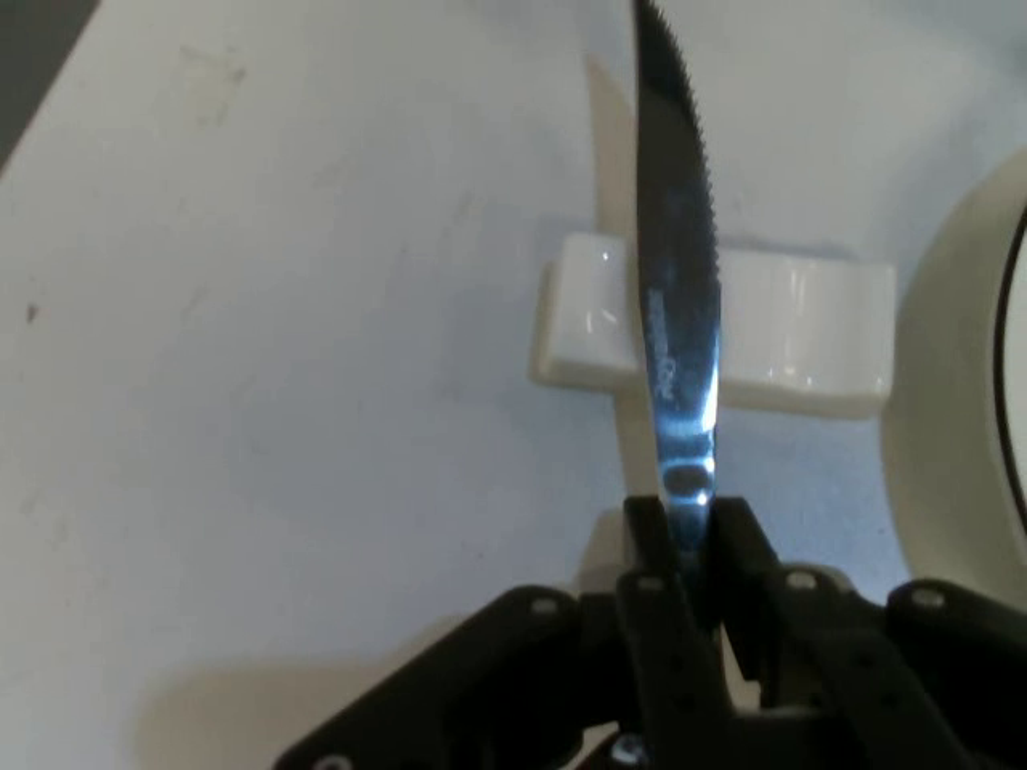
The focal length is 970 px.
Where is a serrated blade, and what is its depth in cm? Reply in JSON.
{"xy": [679, 284], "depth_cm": 17.8}
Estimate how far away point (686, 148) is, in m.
0.18
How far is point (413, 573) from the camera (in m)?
0.22
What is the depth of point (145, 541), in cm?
22.2
